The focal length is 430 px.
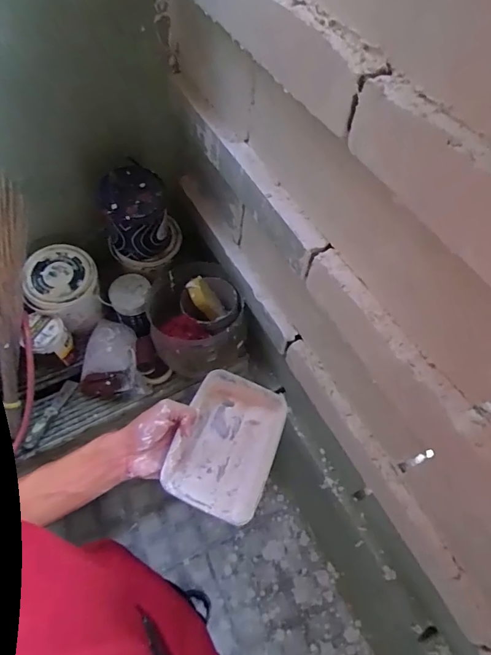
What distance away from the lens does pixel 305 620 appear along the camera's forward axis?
4.315ft

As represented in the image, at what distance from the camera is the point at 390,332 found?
622 millimetres

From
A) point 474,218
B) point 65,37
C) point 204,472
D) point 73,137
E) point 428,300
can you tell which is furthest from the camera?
point 73,137

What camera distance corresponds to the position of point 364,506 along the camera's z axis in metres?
0.994

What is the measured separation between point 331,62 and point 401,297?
1.265 ft

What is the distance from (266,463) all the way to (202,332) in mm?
532

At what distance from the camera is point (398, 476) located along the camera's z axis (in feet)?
2.550

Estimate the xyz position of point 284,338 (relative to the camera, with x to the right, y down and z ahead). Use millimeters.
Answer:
(85, 23, 936)

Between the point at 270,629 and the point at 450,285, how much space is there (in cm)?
117.2

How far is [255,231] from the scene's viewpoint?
99.8 cm

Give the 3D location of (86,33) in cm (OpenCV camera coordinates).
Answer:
(-32.5, -59.9, 87.6)

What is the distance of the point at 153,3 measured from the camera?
79.2cm

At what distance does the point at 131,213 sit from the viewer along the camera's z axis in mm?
929

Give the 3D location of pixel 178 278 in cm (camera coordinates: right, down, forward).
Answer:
(-17.0, -12.5, 108.4)

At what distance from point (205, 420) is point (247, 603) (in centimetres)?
105.9

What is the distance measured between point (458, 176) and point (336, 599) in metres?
1.366

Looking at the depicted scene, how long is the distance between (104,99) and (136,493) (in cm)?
119.1

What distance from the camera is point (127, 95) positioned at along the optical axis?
39.64 inches

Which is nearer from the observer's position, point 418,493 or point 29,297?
point 418,493

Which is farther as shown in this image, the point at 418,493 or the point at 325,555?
the point at 325,555

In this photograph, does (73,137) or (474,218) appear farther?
(73,137)

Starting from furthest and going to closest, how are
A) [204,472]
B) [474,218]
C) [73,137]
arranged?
[73,137], [204,472], [474,218]

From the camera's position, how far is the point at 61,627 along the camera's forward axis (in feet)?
0.856
